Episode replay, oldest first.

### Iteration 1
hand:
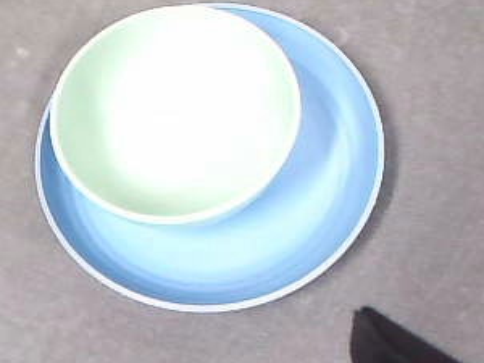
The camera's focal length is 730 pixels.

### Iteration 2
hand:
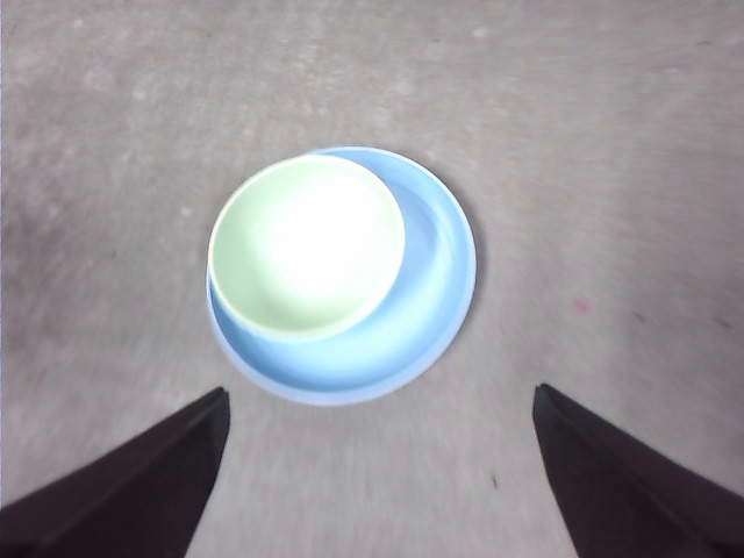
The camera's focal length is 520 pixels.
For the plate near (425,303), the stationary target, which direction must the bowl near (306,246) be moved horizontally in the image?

right

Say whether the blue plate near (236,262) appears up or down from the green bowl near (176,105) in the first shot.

down

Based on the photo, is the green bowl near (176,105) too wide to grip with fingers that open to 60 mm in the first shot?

yes

